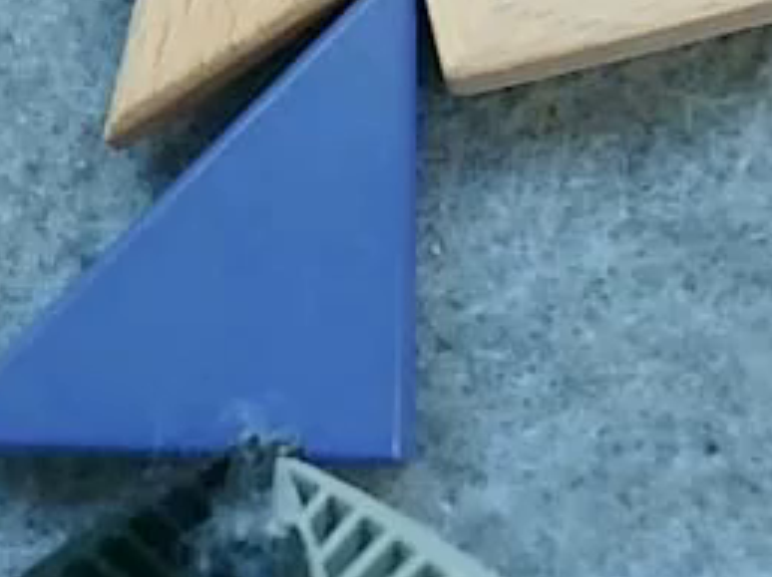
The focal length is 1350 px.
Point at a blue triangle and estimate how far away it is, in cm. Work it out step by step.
Position in the image: (243, 315)
Opposite edges: (163, 197), (412, 444)
Span in the image = √((412 − 163)² + (444 − 197)²) = 351 px
Real span ≈ 3.2 cm
Distance from the camera = focal length × real span ÷ span in the image = 1350 × 3.2 ÷ 351 = 12.3 cm
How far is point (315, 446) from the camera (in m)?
0.120
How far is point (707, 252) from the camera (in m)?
0.125
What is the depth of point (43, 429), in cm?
12.4
